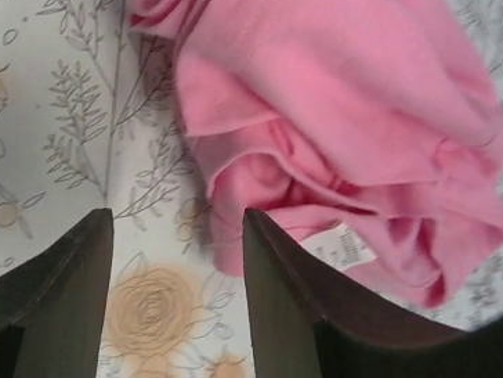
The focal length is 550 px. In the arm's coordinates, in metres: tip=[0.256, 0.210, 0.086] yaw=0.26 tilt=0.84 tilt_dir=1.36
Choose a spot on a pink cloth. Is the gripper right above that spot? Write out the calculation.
Pink cloth: at (339, 100)
Spot straight below the gripper: (95, 176)
Offset right in the picture ≈ 0.084 m
Offset up in the picture ≈ 0.029 m
Picture right, in the arm's axes = (cos(yaw), sin(yaw)) = (cos(0.26), sin(0.26)) = (0.966, 0.257)
Picture up, in the arm's axes = (-sin(yaw), cos(yaw)) = (-0.257, 0.966)
Move = offset right × picture right + offset up × picture up = 0.084 × (0.966, 0.257) + 0.029 × (-0.257, 0.966) = (0.074, 0.050) m
New position = tip + move = (0.256, 0.210) + (0.074, 0.050) = (0.330, 0.260) m
Length of the move = √(0.074² + 0.050²) = 0.089 m
Lined up (within 0.02 m)? 0.089 ≥ 0.02, so no
